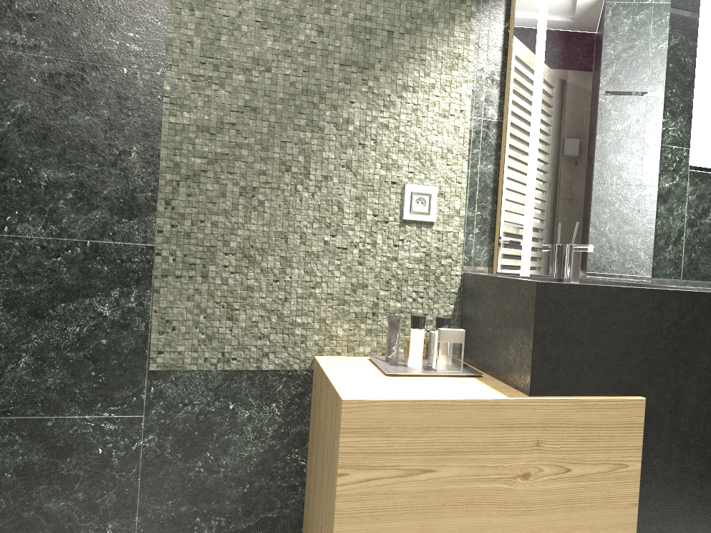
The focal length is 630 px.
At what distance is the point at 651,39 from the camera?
2.36 meters

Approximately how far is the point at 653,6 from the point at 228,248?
6.18ft

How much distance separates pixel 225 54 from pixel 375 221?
2.41 feet

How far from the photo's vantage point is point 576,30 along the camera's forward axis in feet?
7.54

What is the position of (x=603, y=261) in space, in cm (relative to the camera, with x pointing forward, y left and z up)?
(235, -97, 2)

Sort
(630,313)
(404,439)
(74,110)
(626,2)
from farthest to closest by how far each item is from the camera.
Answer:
1. (626,2)
2. (74,110)
3. (630,313)
4. (404,439)

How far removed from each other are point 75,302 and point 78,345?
0.44 feet

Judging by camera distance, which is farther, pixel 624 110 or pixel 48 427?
pixel 624 110

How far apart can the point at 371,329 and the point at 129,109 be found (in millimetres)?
1058

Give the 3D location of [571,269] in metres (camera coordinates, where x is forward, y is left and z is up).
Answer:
(2.23, -0.80, -0.01)

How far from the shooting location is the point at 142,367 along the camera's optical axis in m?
2.13

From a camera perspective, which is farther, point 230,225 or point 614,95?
point 614,95

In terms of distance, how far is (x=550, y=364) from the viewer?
171 cm

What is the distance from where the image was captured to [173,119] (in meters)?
2.12

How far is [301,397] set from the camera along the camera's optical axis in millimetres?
2217

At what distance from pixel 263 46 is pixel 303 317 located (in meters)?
0.92

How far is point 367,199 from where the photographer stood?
7.31 ft

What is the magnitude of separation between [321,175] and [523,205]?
29.6 inches

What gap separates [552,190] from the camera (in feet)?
7.55

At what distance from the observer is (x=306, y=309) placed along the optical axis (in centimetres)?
221

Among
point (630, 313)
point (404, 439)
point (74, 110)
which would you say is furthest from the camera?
point (74, 110)

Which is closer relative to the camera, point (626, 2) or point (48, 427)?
point (48, 427)

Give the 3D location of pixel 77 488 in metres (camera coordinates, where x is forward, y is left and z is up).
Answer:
(2.11, 0.86, -0.69)
